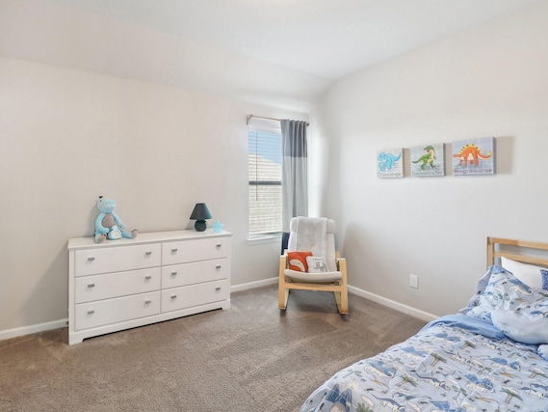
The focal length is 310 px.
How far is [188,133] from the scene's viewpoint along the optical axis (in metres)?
3.42

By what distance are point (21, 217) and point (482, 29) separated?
13.7ft

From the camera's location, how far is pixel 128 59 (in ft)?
9.30

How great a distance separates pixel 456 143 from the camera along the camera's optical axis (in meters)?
2.81

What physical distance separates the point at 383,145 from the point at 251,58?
1.71m

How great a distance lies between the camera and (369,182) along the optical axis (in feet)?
11.9

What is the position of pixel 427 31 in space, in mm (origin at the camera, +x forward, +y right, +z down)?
(2768, 1340, -1532)

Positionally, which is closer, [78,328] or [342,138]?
[78,328]

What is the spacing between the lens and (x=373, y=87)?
3527 mm

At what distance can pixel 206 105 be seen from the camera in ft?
11.6

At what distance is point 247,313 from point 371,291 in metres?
1.47

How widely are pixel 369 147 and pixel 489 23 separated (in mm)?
1456

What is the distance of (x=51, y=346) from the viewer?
238 cm

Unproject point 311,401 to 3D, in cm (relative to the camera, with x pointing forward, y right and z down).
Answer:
(132, 16, 83)

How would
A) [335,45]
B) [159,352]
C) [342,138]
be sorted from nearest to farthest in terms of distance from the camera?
[159,352] → [335,45] → [342,138]

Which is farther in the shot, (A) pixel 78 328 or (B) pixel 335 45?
(B) pixel 335 45

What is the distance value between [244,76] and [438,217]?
2.50m

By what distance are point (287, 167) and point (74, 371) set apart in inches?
120

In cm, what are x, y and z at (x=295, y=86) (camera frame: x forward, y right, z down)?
(385, 26, -149)

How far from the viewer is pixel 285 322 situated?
294cm

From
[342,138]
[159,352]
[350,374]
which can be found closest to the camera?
[350,374]

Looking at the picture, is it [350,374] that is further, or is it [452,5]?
[452,5]

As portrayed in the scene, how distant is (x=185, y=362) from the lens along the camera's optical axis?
87.8 inches
